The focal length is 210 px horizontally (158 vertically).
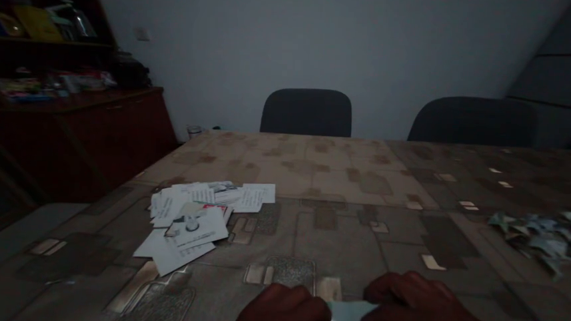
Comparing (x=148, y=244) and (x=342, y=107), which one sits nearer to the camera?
(x=148, y=244)

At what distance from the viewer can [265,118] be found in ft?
3.074

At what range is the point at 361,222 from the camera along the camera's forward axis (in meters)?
0.371

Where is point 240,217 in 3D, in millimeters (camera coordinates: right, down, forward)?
(-77, 128, 374)

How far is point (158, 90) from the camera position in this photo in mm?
1535

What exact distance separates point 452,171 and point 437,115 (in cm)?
129.8

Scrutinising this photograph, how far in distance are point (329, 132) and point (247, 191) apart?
572mm

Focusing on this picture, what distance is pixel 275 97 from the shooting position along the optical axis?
3.006 ft

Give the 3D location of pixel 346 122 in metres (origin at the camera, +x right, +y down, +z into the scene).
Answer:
(0.271, -0.222, 0.905)

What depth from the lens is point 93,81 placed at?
47.14 inches

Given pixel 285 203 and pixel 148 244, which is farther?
pixel 285 203

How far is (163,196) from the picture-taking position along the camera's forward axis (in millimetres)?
400

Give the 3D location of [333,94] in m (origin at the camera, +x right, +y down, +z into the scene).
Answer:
(0.213, -0.390, 0.902)

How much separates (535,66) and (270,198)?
2.076m

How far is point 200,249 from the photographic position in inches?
12.21

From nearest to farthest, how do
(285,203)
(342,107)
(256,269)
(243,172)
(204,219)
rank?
1. (256,269)
2. (204,219)
3. (285,203)
4. (243,172)
5. (342,107)

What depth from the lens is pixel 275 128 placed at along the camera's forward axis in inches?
35.85

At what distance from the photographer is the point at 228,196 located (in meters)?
0.414

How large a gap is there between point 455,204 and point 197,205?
1.606 feet

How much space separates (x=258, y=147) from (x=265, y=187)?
221 millimetres

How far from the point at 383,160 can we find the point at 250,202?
0.400 metres

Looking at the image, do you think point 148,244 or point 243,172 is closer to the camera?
point 148,244

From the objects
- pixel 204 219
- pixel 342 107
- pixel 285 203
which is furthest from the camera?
pixel 342 107
